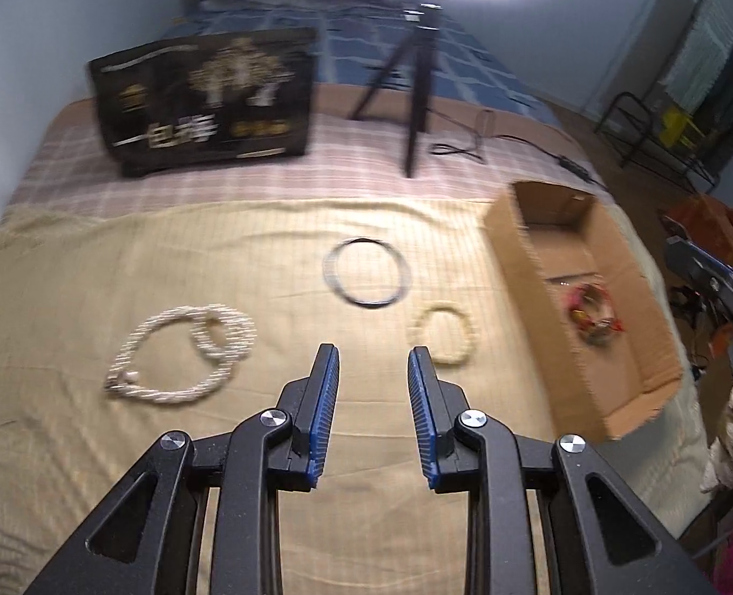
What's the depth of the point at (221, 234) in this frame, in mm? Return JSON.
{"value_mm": 274}
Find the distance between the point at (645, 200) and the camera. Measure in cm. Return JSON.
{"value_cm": 124}
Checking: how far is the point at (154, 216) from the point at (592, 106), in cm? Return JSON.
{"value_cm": 243}
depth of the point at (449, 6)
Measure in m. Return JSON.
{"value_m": 1.08}
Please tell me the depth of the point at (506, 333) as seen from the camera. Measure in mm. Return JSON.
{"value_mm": 284}
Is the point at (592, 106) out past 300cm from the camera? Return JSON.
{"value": false}
